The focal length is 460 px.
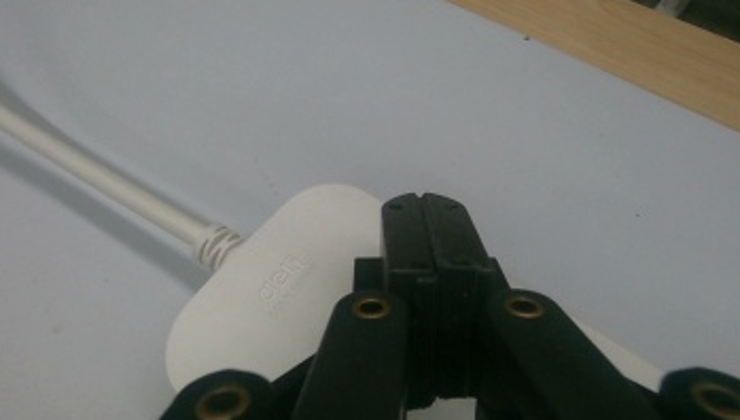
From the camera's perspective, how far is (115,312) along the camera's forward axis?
0.453ft

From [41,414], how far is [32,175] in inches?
3.35

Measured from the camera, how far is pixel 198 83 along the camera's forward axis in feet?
0.628

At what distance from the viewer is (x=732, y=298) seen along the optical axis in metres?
0.148

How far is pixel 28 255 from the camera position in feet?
0.482

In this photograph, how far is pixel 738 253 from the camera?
0.513 ft

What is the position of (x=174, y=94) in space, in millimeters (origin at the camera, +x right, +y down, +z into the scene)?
(-80, -47, 187)

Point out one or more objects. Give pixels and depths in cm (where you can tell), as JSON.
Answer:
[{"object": "cord", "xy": [58, 151]}, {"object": "strip", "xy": [272, 276], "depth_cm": 11.3}]

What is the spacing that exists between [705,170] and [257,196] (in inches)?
6.66

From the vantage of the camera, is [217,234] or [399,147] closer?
[217,234]

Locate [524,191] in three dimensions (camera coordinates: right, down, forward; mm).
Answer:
(56, -7, 167)

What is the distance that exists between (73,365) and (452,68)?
6.91 inches

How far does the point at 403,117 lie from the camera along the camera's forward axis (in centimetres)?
18.5

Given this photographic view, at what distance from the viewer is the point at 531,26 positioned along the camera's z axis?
0.251 m

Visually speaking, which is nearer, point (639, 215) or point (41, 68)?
point (639, 215)

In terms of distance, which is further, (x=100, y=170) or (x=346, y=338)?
(x=100, y=170)

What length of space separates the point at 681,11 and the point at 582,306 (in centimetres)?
157.9

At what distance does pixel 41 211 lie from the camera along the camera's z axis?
0.156m
